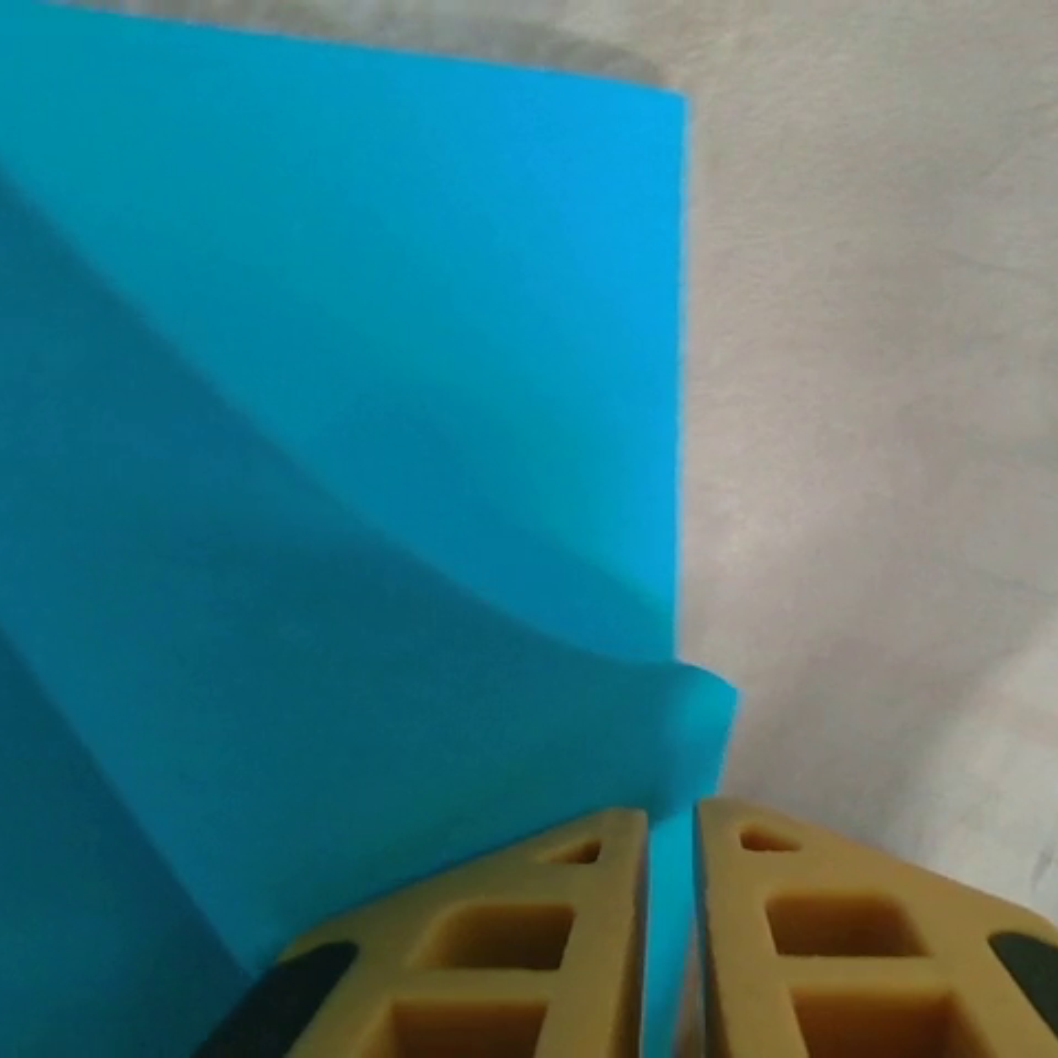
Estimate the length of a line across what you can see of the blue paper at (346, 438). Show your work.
True span ≈ 6.4 cm
Edges: (346, 47), (346, 904)
Span in the image = 904 - 47 = 857 px
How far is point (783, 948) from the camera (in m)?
0.070
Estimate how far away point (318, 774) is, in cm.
6.5
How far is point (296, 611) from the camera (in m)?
0.061
